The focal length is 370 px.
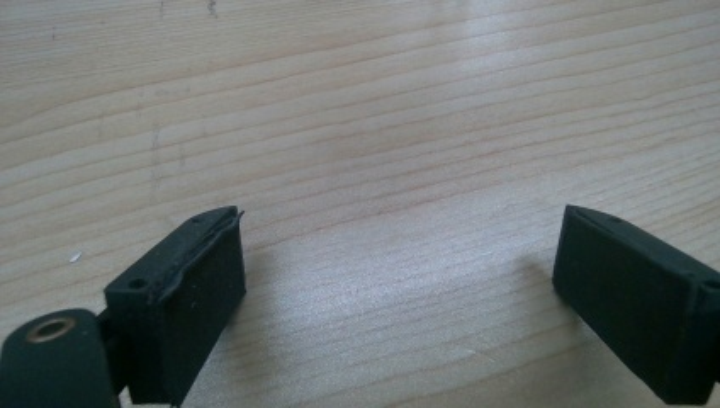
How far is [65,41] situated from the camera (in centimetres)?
14.9

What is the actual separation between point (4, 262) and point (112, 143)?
4.6 centimetres

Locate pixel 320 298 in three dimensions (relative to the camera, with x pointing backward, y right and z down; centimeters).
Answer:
(-10.3, -1.1, 2.6)

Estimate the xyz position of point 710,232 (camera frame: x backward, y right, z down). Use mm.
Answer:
(-110, 105, 8)

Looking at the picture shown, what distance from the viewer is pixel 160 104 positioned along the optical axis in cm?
13.3

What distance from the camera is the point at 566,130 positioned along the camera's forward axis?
126mm

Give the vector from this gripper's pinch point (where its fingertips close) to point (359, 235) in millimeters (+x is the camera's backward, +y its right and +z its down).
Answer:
(3, -10, 2)

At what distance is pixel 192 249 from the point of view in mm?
69

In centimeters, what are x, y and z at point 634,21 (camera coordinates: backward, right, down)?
(-15.0, 11.2, -7.5)

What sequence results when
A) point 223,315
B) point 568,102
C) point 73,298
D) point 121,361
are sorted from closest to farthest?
1. point 121,361
2. point 223,315
3. point 73,298
4. point 568,102

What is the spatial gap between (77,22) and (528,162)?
0.188 meters

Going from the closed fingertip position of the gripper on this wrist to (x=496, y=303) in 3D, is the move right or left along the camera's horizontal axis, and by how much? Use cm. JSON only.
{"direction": "right", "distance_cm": 2.8}

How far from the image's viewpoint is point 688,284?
0.058 metres

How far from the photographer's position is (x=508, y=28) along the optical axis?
0.149 m

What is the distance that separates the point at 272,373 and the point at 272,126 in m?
0.079

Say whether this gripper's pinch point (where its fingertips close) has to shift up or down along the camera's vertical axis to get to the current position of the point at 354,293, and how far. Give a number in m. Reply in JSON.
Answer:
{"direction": "down", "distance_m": 0.017}

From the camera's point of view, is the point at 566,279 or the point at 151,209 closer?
the point at 566,279

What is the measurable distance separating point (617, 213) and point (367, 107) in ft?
0.287

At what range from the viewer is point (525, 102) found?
132 millimetres

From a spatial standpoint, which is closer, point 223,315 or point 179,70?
point 223,315

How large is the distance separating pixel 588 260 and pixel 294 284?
0.240 ft

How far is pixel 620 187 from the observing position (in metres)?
0.117

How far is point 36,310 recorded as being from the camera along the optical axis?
0.102m

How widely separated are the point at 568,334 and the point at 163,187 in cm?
12.7

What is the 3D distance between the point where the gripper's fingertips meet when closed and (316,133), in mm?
42

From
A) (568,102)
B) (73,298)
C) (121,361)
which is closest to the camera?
(121,361)

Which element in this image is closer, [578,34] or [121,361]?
[121,361]
